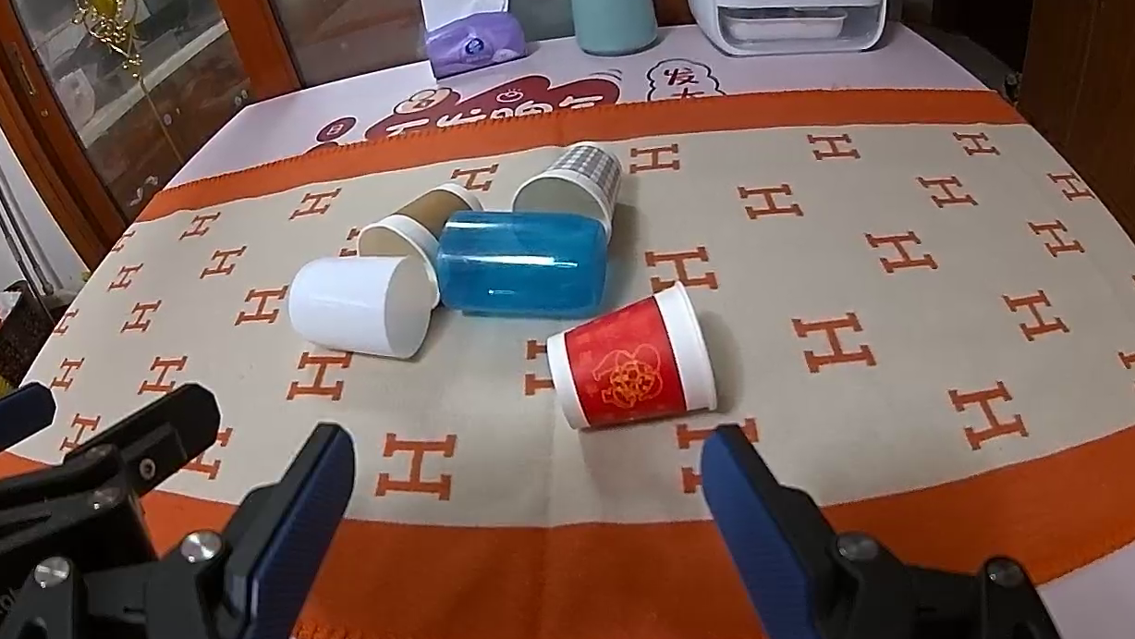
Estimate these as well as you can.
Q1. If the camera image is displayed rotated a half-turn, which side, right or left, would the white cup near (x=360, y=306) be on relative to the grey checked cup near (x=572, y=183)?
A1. Right

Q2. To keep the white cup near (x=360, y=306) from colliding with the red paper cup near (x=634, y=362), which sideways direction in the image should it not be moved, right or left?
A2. Right

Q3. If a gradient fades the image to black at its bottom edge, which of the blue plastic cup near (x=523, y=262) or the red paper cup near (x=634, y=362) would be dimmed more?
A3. The red paper cup

